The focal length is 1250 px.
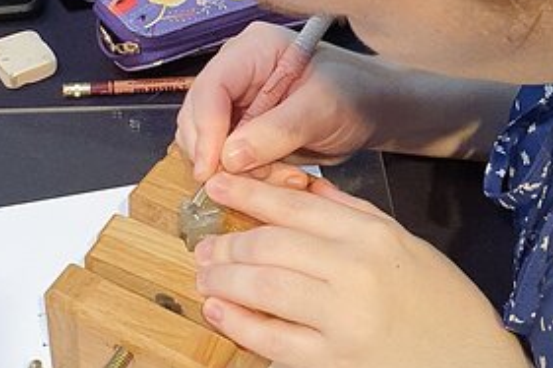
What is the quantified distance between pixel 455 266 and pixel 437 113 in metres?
0.14

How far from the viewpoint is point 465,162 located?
0.76 m

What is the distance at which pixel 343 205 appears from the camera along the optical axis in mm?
622

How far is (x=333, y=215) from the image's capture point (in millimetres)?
607

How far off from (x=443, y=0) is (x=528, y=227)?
0.25 meters

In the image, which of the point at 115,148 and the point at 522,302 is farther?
the point at 115,148

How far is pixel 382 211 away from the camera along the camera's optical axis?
686 millimetres

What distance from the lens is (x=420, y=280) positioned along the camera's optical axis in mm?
601

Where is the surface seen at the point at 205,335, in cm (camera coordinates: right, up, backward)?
(-3, -7, -58)

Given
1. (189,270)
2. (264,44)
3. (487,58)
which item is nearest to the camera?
(487,58)

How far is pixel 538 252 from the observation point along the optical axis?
64 centimetres

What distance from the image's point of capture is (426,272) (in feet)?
1.99

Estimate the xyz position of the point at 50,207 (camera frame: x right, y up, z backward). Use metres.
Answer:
(-0.13, -0.01, -0.72)

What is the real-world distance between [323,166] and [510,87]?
13cm

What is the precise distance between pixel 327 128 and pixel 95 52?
0.18 meters

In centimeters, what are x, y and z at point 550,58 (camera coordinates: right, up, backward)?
(11, 5, -51)

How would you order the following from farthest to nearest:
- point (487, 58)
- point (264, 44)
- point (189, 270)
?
1. point (264, 44)
2. point (189, 270)
3. point (487, 58)

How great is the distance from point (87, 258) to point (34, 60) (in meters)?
0.22

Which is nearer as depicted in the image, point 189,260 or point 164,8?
point 189,260

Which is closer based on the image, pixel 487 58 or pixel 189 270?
pixel 487 58

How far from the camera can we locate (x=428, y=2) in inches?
18.4

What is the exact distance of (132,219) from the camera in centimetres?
64

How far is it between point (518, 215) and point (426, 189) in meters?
0.06
